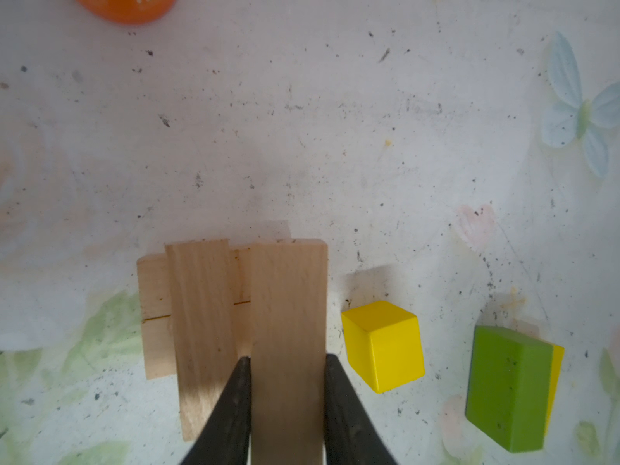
What's the z-distance of the tan plank at 288,306 from the camera?

3.3 in

What's the z-distance of point 176,79 from the camera?

4.8 in

Depth ordering question: point 182,199 in front of point 480,252 relative to the camera? Answer yes or no.

yes

Less than 3 in from the camera: is that where point 544,430 is? Answer yes or no.

no

Of point 371,431 and point 391,135, which one is farther from the camera?

point 391,135

